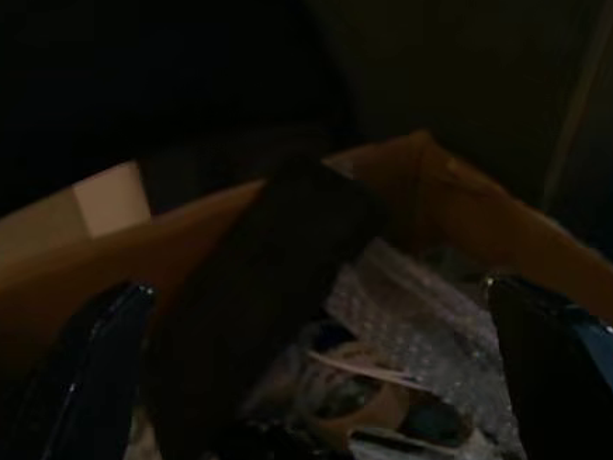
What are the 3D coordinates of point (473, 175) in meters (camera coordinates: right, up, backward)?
(0.144, 0.048, -0.508)

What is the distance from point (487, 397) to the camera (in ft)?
1.22

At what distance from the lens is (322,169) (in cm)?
43.1

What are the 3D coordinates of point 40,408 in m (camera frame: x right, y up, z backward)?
(-0.033, -0.022, -0.069)

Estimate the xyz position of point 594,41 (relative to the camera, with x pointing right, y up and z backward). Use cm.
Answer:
(25.5, 16.7, -52.0)

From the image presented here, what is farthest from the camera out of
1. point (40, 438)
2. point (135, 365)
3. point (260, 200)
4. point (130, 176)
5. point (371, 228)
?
point (130, 176)

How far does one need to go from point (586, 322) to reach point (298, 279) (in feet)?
0.97

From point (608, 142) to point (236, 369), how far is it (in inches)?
16.68

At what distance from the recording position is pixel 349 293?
0.38m

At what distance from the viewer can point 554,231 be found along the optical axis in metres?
0.45

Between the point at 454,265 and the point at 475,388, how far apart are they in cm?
17.7

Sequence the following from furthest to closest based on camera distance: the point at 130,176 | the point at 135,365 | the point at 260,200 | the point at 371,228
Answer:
the point at 130,176
the point at 260,200
the point at 371,228
the point at 135,365

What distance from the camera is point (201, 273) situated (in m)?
0.48

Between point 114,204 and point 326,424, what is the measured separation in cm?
52.9

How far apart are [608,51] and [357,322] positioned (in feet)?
1.16

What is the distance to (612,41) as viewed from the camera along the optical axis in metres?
0.52

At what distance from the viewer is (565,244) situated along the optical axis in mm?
446

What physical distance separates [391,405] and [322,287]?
93 mm

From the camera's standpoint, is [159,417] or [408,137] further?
[408,137]

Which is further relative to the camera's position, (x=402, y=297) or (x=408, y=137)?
(x=408, y=137)

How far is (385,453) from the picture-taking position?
362mm

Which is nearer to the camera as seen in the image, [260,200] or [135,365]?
[135,365]

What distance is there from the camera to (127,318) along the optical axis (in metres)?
0.09
